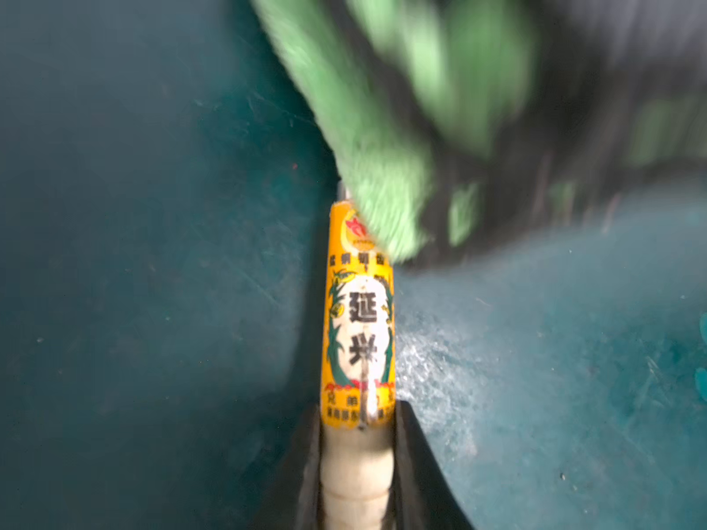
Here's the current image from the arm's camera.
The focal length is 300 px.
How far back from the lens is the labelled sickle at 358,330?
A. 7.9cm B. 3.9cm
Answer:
A
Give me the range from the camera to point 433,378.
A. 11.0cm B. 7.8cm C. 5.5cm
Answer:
A
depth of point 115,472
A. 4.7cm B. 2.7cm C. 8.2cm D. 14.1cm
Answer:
C
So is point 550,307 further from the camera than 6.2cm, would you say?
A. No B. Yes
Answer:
B
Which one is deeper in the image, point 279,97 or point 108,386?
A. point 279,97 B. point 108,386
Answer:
A
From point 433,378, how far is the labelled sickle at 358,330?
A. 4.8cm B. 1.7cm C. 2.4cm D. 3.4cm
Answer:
A
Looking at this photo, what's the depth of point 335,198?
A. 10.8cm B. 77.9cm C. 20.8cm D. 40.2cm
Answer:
A
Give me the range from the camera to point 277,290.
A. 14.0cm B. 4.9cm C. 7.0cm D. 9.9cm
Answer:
D
